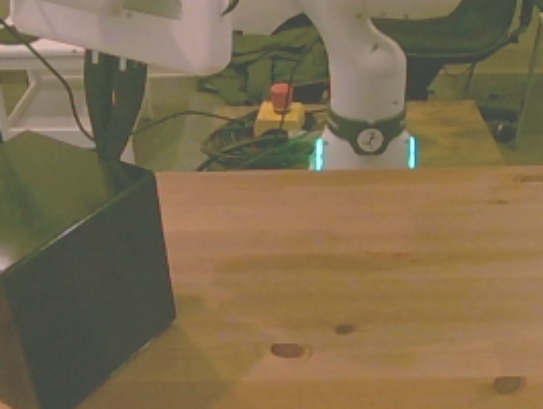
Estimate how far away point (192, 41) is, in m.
0.606
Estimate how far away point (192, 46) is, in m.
0.607
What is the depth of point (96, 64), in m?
0.661
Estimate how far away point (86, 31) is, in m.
0.647
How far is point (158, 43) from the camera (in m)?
0.620
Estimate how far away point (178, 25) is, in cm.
60.7
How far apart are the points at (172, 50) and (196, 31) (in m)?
0.027
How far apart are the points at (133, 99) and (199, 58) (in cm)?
8.8
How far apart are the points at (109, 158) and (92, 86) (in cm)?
6.2
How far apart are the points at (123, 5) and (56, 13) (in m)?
0.068
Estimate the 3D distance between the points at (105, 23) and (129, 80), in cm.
4.9
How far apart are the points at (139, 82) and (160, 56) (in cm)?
5.0
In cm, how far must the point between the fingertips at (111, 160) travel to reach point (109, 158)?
1.3
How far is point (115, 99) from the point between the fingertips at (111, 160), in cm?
6.1
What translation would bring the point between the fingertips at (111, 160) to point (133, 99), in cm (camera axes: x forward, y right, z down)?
-3.0, 2.4, -4.9
